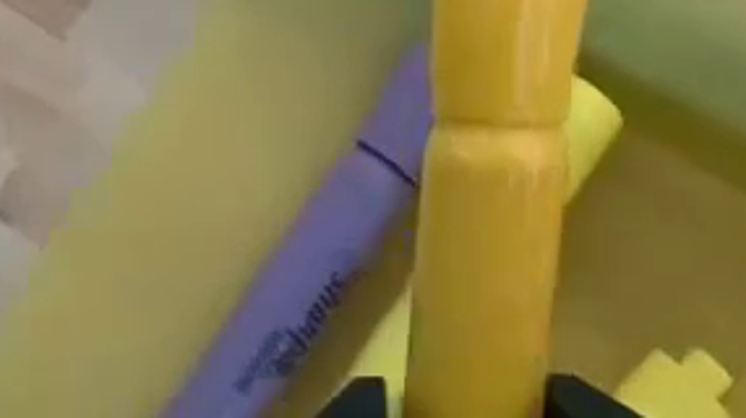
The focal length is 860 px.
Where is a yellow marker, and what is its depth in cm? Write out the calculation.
Pixel: (499, 178)
Endpoints: (413, 296), (551, 307)
Apparent size = √((551 - 413)² + (307 - 296)²) = 138 px
Physical size ≈ 1.6 cm
Distance from the camera = focal length · physical size / apparent size = 860 · 1.6 / 138 = 10.0 cm
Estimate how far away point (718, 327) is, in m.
0.160
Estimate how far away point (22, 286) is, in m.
0.194
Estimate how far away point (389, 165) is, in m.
0.164
